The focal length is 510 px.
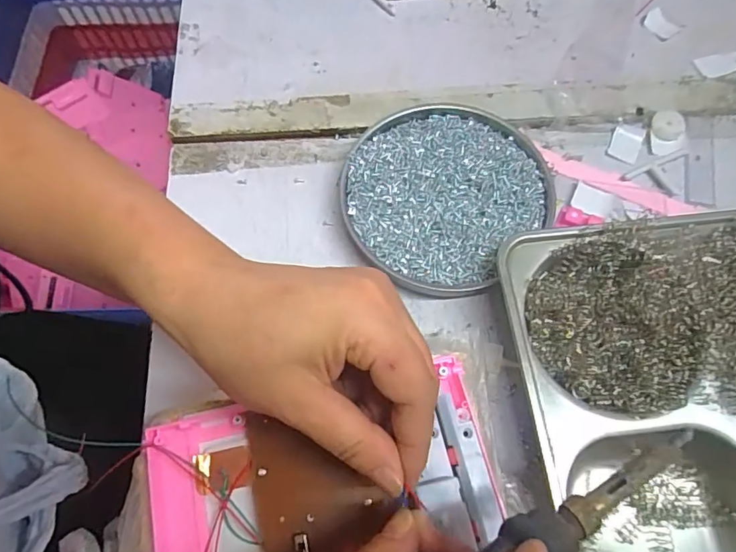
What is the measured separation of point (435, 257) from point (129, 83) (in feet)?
3.540

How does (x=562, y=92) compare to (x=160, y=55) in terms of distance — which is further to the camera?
(x=160, y=55)

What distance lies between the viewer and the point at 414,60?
39.2 centimetres

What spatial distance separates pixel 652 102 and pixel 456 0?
0.577 ft

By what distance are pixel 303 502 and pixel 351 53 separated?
0.319 metres

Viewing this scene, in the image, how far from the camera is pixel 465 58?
39.4 cm

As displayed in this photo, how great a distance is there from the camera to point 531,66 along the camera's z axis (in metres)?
0.391

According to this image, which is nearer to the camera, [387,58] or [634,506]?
[634,506]

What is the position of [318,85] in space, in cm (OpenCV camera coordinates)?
(-3.8, -14.4, 38.4)

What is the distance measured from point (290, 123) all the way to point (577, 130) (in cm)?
21.0

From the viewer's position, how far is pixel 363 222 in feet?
1.074

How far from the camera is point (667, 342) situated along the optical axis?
269 millimetres

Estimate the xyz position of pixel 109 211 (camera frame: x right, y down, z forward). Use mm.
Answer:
(-119, -30, 233)

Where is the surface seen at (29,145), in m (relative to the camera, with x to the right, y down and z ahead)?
(-0.180, -0.069, 0.268)

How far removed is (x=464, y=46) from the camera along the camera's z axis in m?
0.400

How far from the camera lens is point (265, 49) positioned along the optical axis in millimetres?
401

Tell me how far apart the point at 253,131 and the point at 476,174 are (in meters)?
0.163

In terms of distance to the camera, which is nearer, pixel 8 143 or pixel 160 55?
pixel 8 143

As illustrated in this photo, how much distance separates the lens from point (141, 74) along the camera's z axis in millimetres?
1219

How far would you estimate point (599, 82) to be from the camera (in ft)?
1.266

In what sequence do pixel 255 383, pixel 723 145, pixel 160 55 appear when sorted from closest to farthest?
pixel 255 383 < pixel 723 145 < pixel 160 55

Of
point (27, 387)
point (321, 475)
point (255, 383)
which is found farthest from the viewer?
point (27, 387)

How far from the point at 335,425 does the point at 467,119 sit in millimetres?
241
